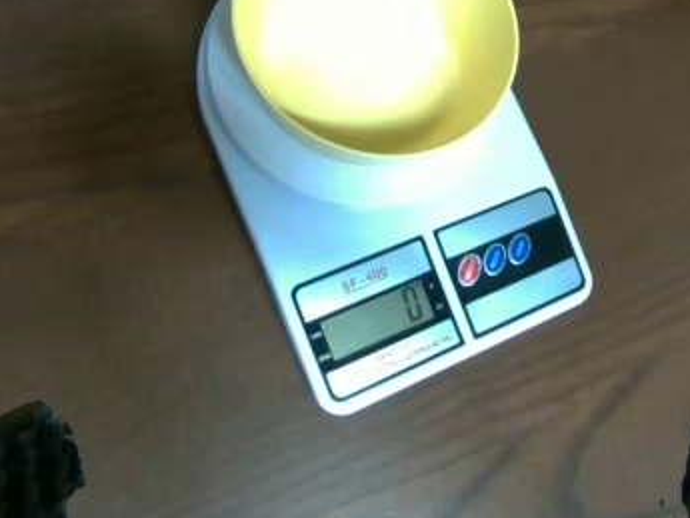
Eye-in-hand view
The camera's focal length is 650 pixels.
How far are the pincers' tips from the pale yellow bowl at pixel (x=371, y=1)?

~25.1 centimetres

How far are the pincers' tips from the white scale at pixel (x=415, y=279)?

~20.9 centimetres

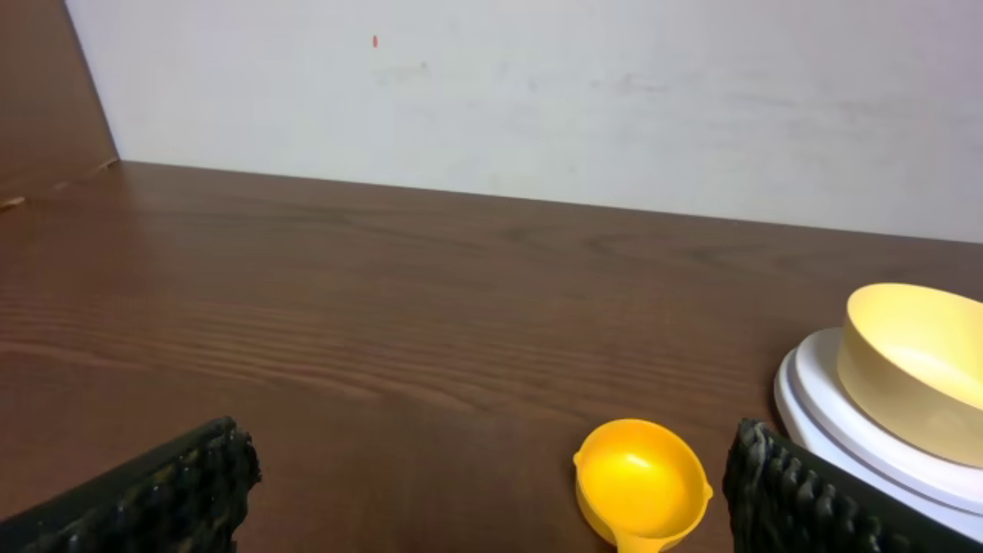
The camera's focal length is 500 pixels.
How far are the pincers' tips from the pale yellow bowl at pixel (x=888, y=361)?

~25.7 centimetres

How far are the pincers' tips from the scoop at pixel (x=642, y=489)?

~20.8 centimetres

